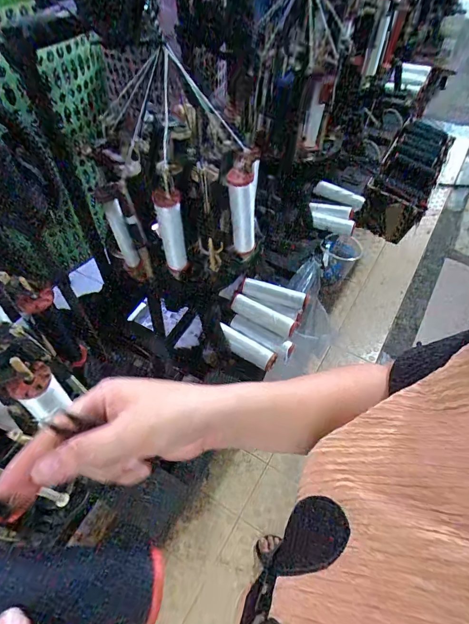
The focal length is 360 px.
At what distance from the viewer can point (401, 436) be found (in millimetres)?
238

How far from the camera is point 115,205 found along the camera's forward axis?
21.22 inches

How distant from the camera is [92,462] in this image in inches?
9.01

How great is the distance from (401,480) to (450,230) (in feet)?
5.75

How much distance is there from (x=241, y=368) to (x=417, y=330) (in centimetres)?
103.2

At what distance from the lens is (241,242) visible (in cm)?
64.5

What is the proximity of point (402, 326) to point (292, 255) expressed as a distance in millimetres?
859

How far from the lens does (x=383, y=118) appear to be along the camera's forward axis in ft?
3.67

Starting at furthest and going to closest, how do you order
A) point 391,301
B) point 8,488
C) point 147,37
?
point 391,301
point 147,37
point 8,488

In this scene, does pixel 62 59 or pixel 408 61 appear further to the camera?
pixel 408 61

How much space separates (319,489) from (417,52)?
1212mm

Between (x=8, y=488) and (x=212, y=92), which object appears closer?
(x=8, y=488)

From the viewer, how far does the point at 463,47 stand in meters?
1.33

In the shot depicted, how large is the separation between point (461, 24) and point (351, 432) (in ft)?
5.09

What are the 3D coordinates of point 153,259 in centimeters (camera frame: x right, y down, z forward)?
(-13.8, -9.0, 62.2)

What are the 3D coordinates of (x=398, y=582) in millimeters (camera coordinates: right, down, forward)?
(83, 138, 186)

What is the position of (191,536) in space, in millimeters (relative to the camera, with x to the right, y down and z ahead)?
(-137, 723, 1176)

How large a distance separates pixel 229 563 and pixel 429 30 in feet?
5.34

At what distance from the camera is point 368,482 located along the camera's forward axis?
226 mm

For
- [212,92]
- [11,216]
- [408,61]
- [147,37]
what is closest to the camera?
[147,37]

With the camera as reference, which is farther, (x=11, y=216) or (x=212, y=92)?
(x=212, y=92)

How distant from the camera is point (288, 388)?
33.0 cm

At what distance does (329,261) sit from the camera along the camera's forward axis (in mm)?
963
